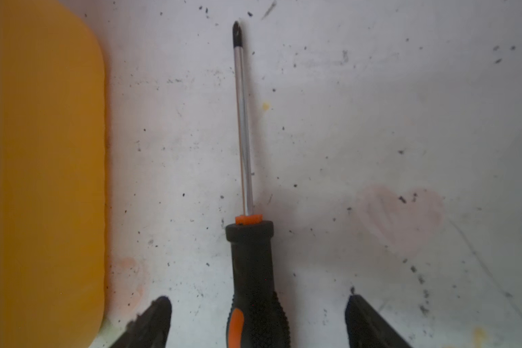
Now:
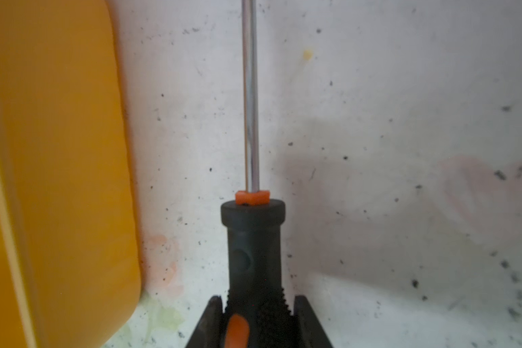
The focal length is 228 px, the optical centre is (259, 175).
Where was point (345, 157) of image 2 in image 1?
[295, 185]
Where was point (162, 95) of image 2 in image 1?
[145, 130]
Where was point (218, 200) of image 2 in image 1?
[189, 222]
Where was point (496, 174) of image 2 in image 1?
[399, 198]
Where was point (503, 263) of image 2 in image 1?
[412, 268]
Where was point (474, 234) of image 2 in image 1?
[390, 246]
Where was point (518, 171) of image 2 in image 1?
[413, 196]
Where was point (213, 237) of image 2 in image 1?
[182, 258]
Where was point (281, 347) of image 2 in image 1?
on the gripper
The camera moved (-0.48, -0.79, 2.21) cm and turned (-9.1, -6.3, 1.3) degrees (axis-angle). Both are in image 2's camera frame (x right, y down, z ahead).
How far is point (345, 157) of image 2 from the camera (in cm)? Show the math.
Match in image 1: (295, 185)
Lens distortion: small
With the camera's turn undone = (295, 185) rotated by (9.1, 6.3, -1.3) degrees = (321, 147)
Disparity in x = 321 - 345 = -24 px
Pixels from centre = 321 - 259 = 62 px
Depth = (focal length * move right - pixels from centre * move ahead) / disparity = (228 * (-0.48) - 62 * 2.21) / (-24) = (-109.44 - 137.02) / (-24) = -246.46 / (-24) = 10.3 cm
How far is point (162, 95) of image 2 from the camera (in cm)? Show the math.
Match in image 1: (145, 130)
Lens distortion: small, but non-square pixels can throw off triangulation
Depth: about 13.6 cm
